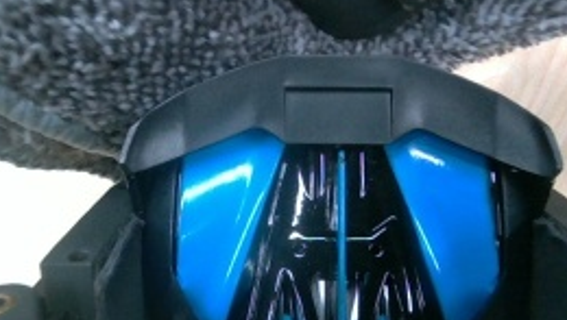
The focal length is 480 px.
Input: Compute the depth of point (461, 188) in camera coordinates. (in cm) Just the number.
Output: 7.3
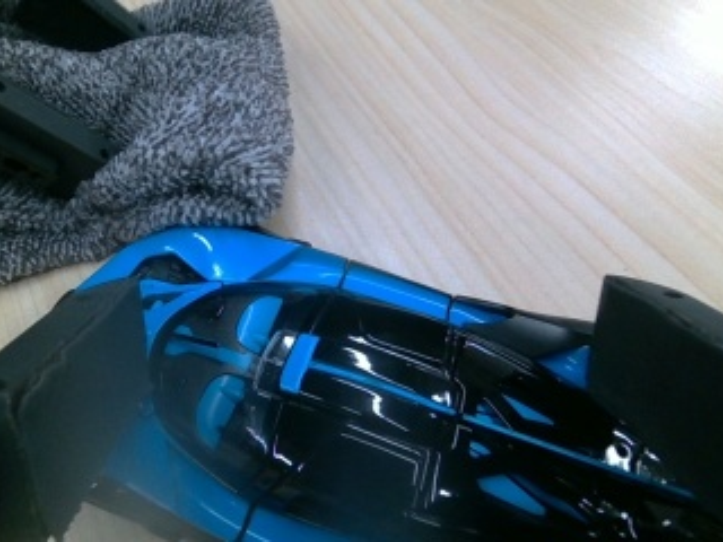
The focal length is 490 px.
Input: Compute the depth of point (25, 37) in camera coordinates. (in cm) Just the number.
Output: 13.3
